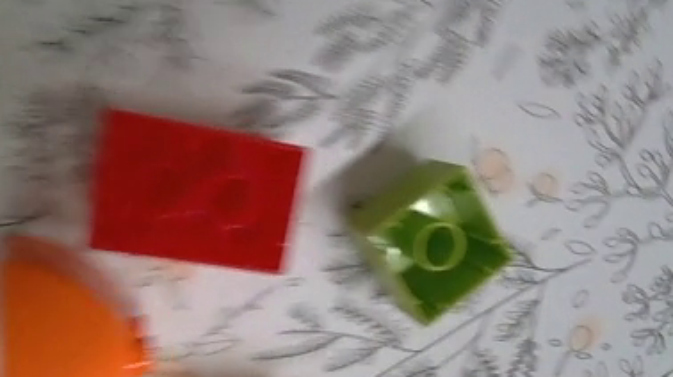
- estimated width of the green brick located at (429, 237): 33 mm
